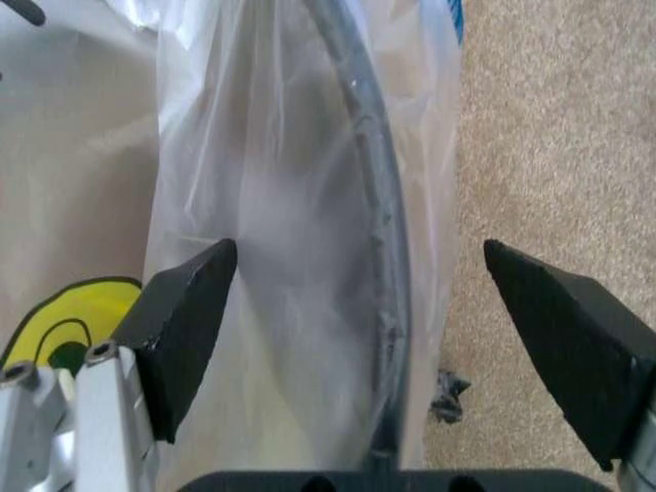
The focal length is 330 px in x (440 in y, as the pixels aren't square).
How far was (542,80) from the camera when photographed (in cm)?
32.4

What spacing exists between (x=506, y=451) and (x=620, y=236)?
17.7 centimetres

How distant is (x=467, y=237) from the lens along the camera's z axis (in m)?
0.319

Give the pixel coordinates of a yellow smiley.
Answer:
[56, 323]

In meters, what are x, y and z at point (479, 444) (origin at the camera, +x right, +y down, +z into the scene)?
(0.139, 0.131, 0.295)

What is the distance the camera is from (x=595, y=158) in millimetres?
306

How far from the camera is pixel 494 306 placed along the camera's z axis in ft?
1.004

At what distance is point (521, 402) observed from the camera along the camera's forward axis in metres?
0.292

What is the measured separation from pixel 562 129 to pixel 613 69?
0.063 meters

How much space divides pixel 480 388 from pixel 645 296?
15.2cm

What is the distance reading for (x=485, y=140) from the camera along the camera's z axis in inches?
12.87

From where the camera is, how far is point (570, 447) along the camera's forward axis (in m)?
0.280

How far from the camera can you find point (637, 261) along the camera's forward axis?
28.9cm

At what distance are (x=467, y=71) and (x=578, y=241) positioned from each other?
0.161 meters

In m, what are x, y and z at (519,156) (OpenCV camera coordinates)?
(0.189, -0.068, 0.320)
